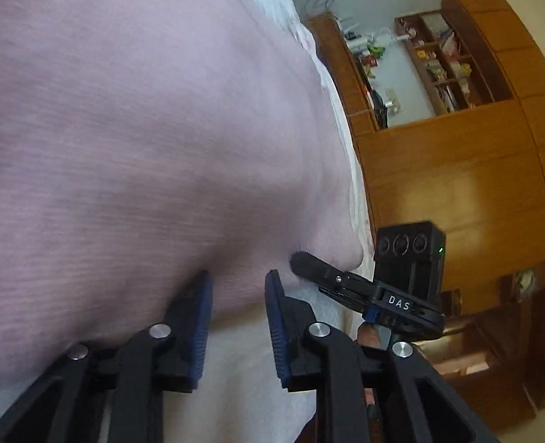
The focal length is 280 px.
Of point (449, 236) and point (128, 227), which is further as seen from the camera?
point (449, 236)

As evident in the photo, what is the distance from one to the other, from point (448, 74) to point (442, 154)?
1.00 meters

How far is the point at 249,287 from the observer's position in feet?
0.45

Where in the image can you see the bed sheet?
(238, 418)

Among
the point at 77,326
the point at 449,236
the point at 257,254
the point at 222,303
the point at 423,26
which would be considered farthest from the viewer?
the point at 423,26

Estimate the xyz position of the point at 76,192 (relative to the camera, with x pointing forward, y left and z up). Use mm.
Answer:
(60, 52, 7)

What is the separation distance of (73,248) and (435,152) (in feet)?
6.35

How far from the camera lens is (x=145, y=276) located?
8.2cm

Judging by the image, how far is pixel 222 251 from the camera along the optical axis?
0.394ft

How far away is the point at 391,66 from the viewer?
221.7 cm

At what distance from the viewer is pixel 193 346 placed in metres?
0.07

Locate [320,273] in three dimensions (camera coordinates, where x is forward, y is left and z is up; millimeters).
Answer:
(198, -36, -38)

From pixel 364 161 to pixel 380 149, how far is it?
14.7cm

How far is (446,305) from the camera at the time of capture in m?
1.59

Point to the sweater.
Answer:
[94, 126]

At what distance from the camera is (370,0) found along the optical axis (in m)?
1.73

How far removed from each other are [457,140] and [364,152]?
68.9 cm

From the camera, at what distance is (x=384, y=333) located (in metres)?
0.23
